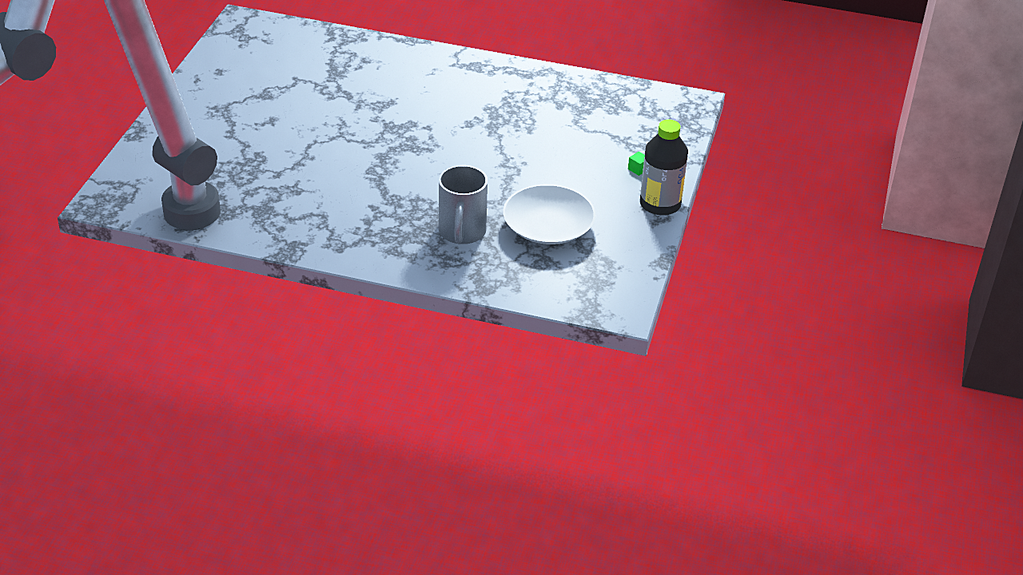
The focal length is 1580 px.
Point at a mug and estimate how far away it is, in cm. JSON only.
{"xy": [463, 204], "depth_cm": 214.3}
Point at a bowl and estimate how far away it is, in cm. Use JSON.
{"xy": [549, 213], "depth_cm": 224.6}
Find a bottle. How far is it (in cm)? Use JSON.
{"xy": [664, 170], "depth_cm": 220.5}
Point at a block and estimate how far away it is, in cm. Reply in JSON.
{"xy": [636, 163], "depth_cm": 231.6}
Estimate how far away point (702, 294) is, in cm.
346.4
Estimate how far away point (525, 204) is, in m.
2.249
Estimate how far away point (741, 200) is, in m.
3.719
